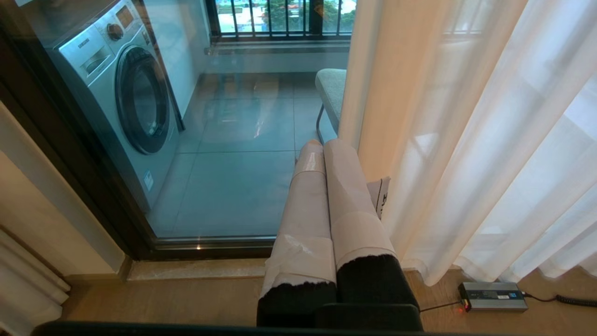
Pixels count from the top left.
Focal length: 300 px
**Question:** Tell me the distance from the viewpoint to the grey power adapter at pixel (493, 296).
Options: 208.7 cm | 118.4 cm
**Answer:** 118.4 cm

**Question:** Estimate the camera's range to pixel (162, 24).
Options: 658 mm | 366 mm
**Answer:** 658 mm

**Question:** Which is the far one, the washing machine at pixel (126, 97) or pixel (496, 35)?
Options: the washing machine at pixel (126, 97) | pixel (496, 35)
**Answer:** the washing machine at pixel (126, 97)

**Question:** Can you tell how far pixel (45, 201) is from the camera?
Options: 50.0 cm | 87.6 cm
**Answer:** 87.6 cm

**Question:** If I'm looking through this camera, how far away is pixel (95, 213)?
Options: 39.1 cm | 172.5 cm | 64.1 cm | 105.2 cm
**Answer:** 105.2 cm

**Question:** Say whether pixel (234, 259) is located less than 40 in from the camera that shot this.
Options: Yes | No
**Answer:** No

